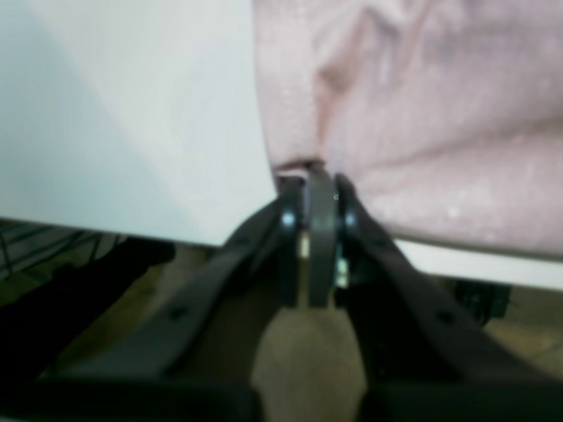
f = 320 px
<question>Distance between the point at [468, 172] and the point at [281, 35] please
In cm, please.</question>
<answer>8.1 cm</answer>
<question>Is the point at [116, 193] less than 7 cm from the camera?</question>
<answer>No</answer>
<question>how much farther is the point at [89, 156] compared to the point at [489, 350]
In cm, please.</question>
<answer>8.8 cm</answer>
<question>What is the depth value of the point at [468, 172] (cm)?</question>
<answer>10.9 cm</answer>
